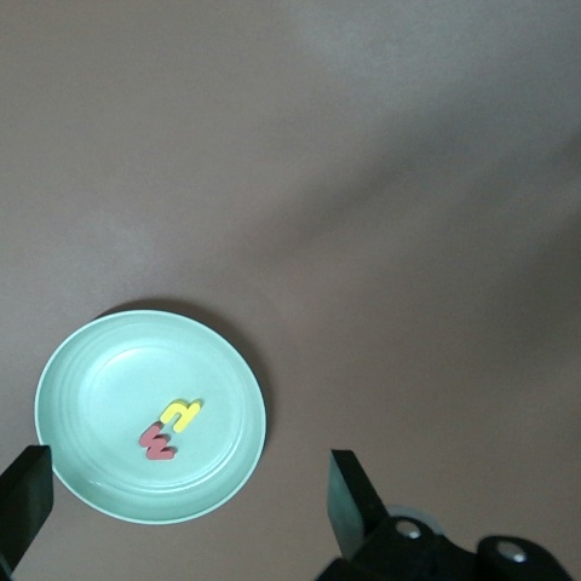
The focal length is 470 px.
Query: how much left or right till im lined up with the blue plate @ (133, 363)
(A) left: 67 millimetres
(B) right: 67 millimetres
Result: (A) left: 67 millimetres
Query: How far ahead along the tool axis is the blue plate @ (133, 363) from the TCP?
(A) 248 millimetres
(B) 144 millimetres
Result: (A) 248 millimetres
